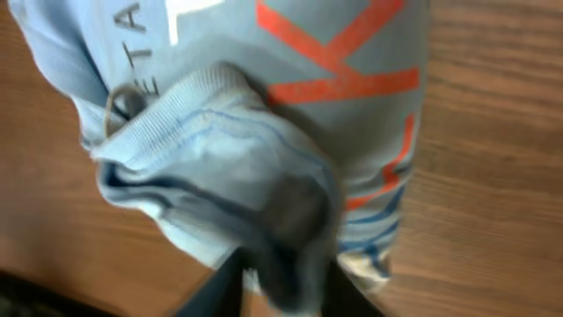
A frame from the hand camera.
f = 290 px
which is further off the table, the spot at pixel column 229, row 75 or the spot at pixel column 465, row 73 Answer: the spot at pixel column 229, row 75
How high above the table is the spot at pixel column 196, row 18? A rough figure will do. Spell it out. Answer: five centimetres
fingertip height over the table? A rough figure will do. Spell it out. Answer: nine centimetres
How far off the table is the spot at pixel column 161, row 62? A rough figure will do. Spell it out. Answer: five centimetres
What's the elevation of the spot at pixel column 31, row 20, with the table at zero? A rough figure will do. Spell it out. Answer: four centimetres
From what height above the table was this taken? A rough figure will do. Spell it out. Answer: sixteen centimetres
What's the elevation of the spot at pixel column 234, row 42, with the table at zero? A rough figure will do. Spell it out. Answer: five centimetres
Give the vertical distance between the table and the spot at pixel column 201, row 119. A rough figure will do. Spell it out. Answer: six centimetres
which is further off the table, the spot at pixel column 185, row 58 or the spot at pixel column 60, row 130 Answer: the spot at pixel column 185, row 58
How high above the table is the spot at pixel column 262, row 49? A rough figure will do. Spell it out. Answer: five centimetres
